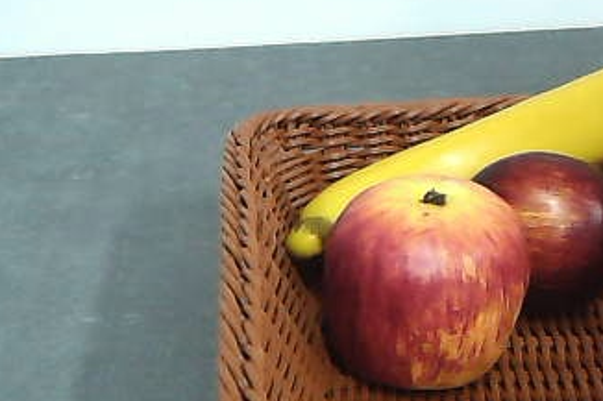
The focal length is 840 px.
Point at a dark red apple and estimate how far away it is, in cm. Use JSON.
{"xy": [565, 228], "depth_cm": 30.7}
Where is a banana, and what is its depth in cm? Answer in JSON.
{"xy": [535, 133], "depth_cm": 34.8}
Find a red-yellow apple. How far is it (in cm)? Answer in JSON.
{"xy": [424, 281], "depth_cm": 26.9}
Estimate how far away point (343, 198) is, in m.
0.346
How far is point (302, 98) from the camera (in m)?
0.595
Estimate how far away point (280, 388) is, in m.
0.245
